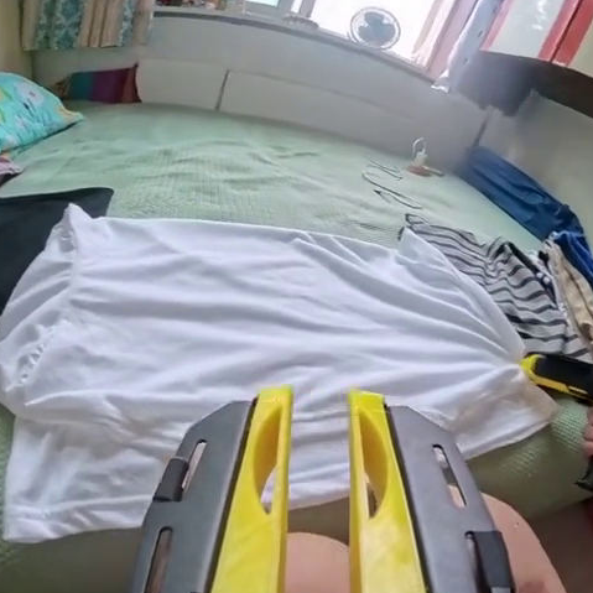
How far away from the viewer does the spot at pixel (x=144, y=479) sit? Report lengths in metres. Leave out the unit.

0.245

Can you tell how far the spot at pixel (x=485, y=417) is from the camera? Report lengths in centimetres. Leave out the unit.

37.8

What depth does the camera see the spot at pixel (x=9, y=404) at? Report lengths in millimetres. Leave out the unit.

249

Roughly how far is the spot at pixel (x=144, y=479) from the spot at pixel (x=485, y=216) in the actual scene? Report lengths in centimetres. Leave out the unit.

143.8

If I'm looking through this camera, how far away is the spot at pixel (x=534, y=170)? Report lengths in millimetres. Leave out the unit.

1595

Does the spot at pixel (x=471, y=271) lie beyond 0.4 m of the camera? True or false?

true

